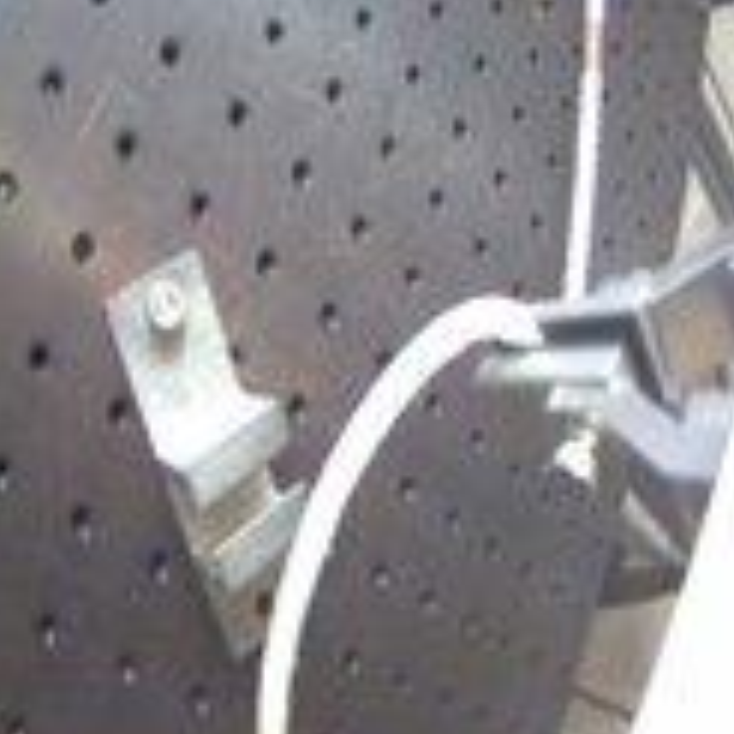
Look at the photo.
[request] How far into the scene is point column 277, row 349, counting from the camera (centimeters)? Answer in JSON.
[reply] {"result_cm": 18.6}
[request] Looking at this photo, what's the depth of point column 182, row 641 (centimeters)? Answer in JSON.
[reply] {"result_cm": 17.1}
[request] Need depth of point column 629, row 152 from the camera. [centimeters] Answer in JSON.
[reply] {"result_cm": 29.3}
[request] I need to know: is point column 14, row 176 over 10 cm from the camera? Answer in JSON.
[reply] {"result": true}
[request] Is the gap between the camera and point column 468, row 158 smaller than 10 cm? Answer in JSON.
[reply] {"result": false}
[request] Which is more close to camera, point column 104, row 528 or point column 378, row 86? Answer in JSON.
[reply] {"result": "point column 104, row 528"}
